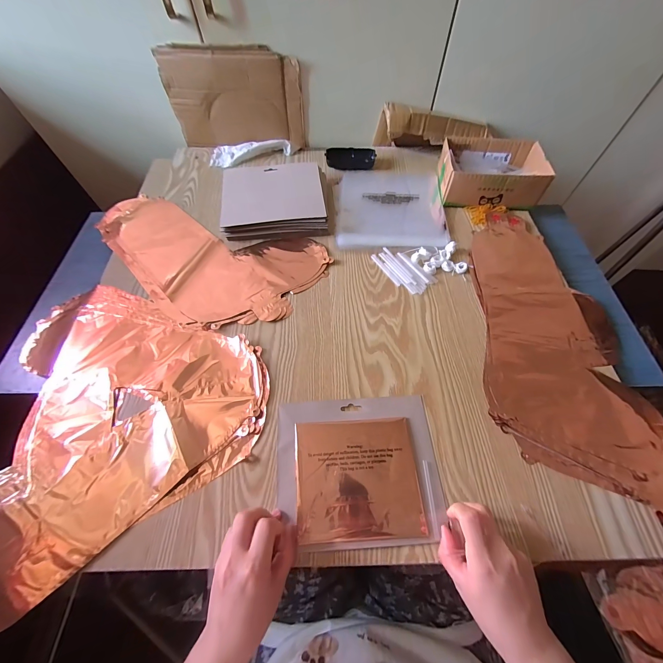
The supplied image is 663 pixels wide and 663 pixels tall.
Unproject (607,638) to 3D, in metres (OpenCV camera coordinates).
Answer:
(0.480, 0.535, 0.512)

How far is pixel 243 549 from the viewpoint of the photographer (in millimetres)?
274

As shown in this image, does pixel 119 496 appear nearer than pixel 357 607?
Yes

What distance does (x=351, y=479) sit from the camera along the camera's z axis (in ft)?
1.137

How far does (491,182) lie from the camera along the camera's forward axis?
54.7 cm

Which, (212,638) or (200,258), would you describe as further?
(200,258)

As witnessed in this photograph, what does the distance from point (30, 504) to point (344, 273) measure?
0.510m

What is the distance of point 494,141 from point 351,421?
642mm

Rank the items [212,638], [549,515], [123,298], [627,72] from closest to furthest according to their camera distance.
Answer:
[212,638], [549,515], [123,298], [627,72]

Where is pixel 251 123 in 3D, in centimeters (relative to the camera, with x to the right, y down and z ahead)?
(-18.7, -48.6, 68.4)

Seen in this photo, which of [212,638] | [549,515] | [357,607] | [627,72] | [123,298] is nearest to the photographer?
[212,638]

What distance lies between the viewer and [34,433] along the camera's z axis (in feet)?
1.258

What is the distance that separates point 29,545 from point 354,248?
58.8 centimetres

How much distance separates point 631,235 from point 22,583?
4.969 feet

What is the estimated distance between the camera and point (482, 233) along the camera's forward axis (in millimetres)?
554

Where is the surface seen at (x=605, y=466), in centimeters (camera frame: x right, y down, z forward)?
(33.3, 16.4, 35.7)

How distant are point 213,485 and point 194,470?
0.032m

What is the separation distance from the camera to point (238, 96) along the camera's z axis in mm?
635

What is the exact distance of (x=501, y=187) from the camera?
1.815ft

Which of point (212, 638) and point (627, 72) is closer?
point (212, 638)

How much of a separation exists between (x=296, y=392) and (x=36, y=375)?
409 mm

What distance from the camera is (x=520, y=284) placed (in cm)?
48.7

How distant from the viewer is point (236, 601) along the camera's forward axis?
25.8 cm
